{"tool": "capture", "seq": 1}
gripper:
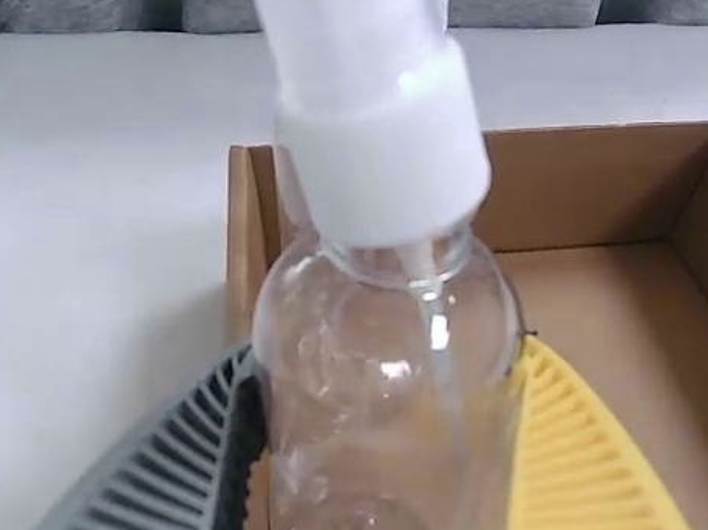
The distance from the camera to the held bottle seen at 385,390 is 0.102 m.
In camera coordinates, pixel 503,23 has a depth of 0.409 m.
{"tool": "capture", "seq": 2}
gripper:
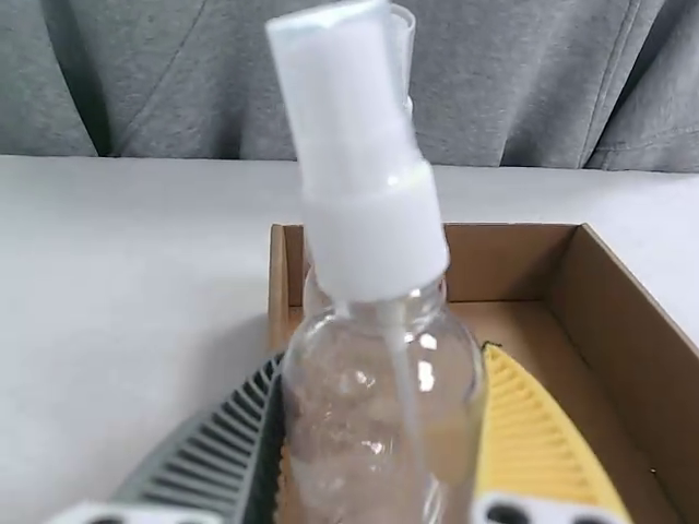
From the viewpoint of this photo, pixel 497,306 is 0.307 m away.
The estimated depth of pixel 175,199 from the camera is 0.360 m.
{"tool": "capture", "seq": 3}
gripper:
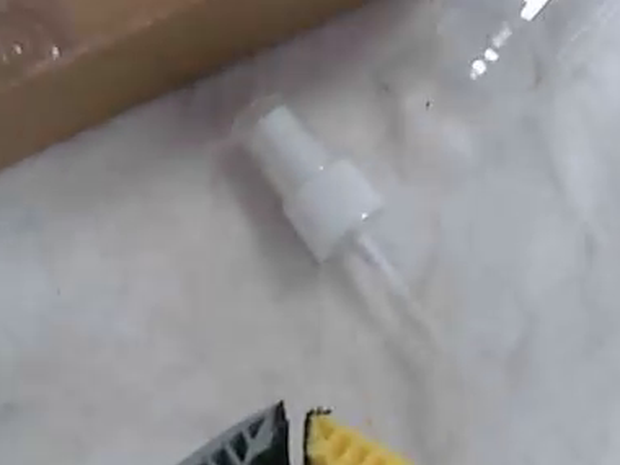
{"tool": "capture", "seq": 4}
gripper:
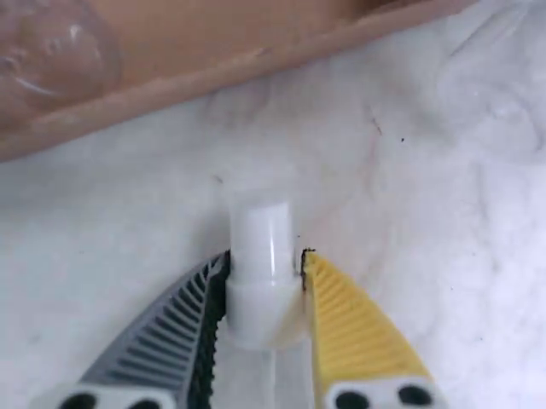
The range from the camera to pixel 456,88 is 0.141 m.
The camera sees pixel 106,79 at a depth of 0.126 m.
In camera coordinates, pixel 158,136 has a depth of 0.133 m.
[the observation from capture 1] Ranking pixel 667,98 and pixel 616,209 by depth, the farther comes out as pixel 667,98.
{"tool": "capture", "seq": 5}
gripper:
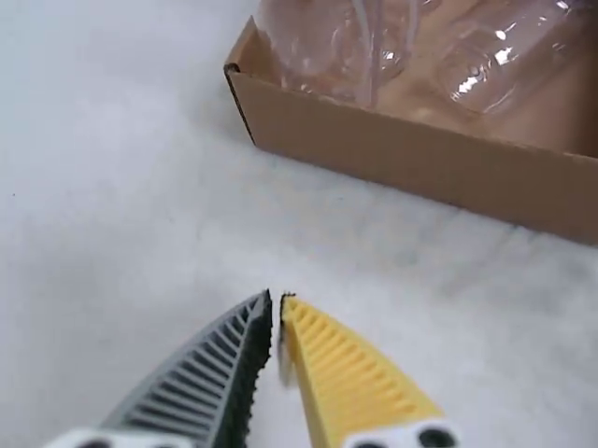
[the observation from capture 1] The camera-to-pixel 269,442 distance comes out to 0.120 m.
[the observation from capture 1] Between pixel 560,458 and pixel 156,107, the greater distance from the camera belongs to pixel 156,107.
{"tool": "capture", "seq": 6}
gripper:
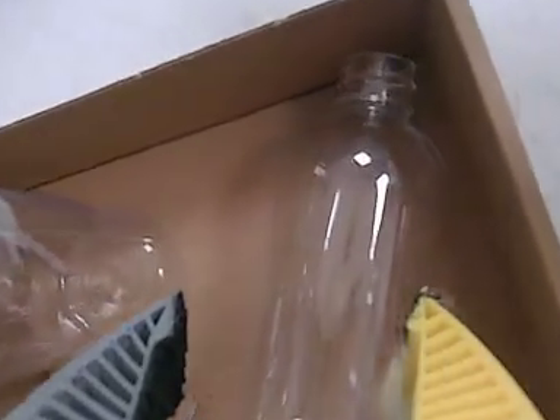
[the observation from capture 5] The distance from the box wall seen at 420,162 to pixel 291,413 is 0.098 m.
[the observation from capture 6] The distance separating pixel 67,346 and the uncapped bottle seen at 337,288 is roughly 0.082 m.
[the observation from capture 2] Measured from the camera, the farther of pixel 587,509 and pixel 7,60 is pixel 7,60.
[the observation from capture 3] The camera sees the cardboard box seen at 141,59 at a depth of 0.178 m.
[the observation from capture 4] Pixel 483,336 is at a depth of 0.155 m.
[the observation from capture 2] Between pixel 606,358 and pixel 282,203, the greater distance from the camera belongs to pixel 282,203.
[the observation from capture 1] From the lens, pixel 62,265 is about 0.269 m away.
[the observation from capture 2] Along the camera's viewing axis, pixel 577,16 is 0.367 m out.
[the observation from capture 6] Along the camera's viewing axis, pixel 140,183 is 0.207 m out.
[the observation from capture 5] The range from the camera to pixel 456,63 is 0.190 m.
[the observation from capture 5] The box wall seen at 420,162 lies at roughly 0.143 m from the camera.
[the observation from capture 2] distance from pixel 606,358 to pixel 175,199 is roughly 0.296 m
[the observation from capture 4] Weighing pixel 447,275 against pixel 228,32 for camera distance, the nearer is pixel 228,32.
